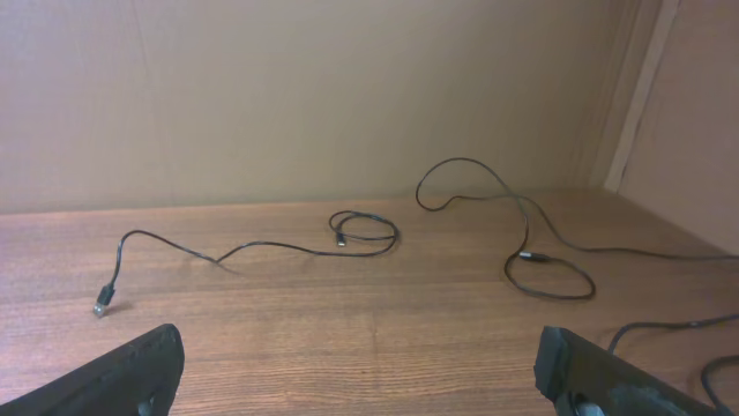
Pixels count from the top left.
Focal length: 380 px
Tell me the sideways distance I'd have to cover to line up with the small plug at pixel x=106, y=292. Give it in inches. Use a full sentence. Lining my fingers up with the small plug at pixel x=106, y=292 takes a sideways move of 10.5 in left.
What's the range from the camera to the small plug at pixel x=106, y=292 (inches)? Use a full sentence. The camera sees the small plug at pixel x=106, y=292 at a depth of 15.0 in.
